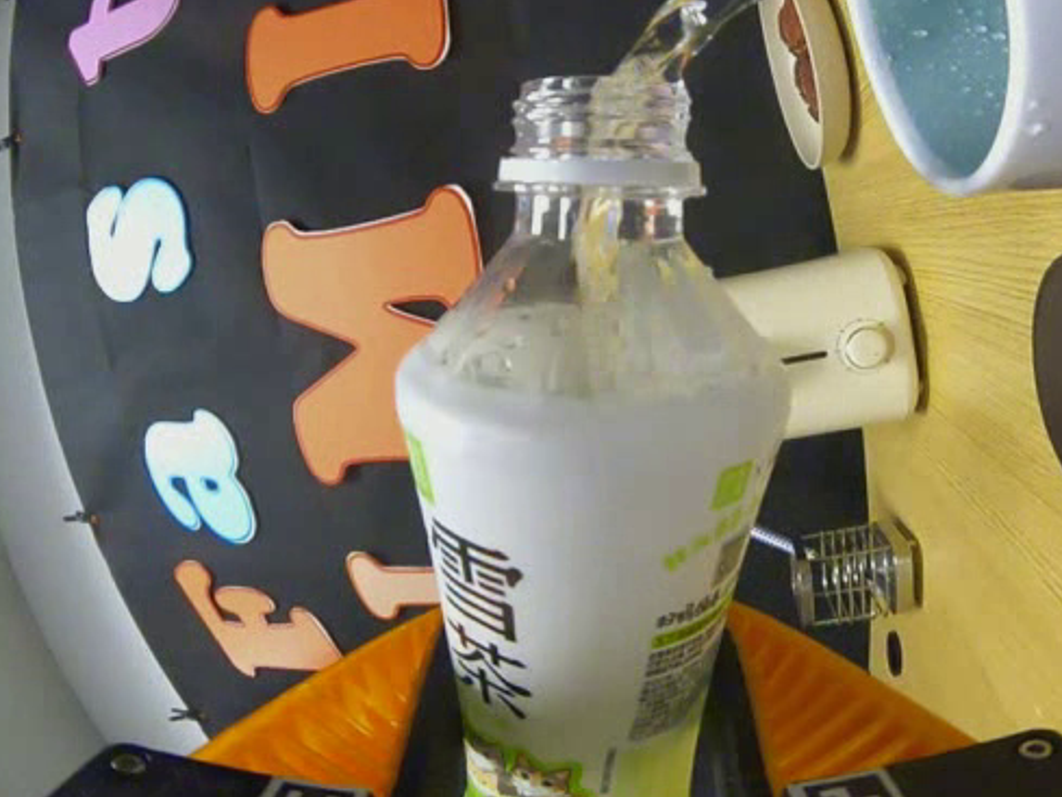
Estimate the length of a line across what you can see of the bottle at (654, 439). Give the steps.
Real span ≈ 5.0 cm
Edge pixels: (415, 478), (786, 418)
Span in pixels = √((786 - 415)² + (478 - 418)²) = 376 px
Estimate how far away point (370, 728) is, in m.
0.090
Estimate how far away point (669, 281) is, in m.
0.093
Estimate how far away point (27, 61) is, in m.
0.970
